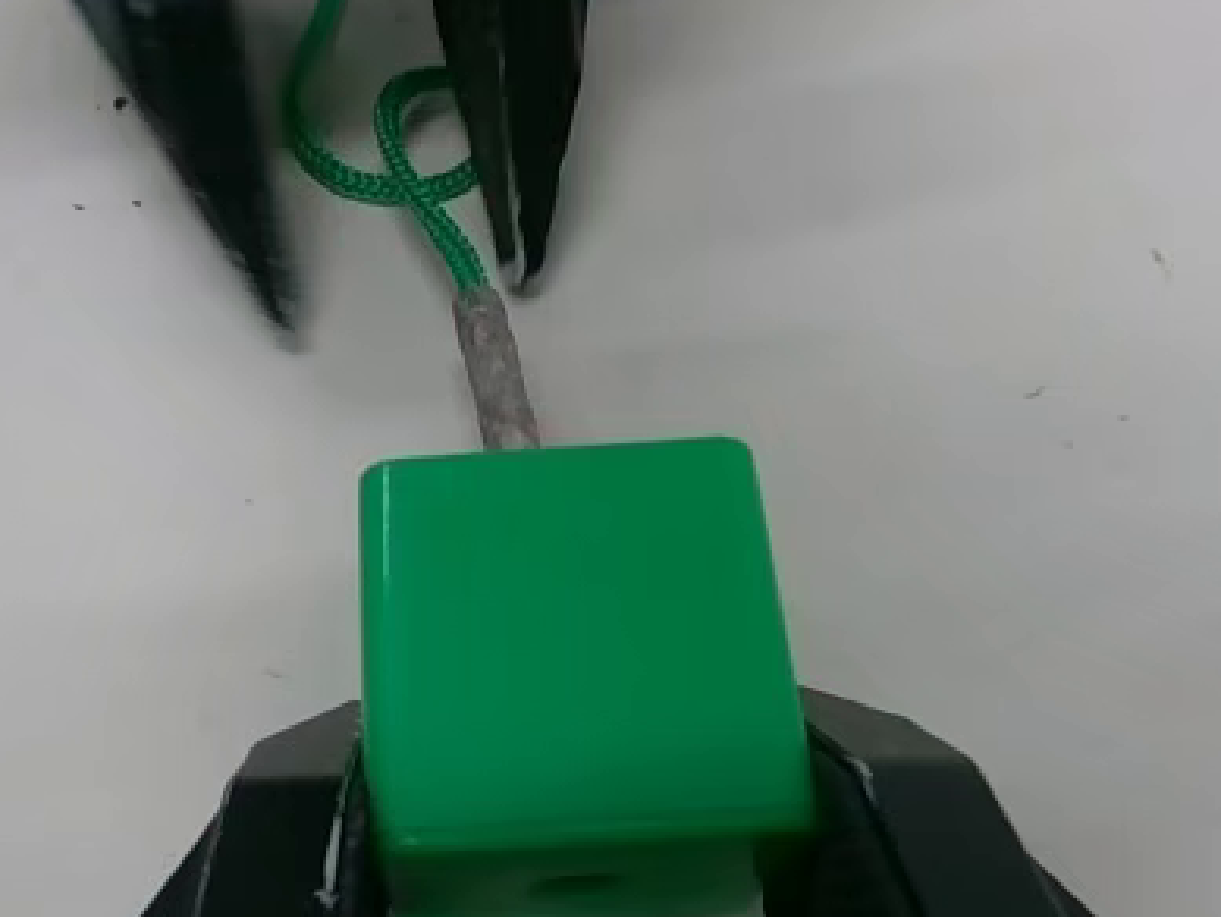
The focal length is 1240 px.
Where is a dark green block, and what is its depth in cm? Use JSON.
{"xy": [582, 654], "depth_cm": 7.8}
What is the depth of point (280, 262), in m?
0.120
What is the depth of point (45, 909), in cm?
10.1
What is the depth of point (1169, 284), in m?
0.123
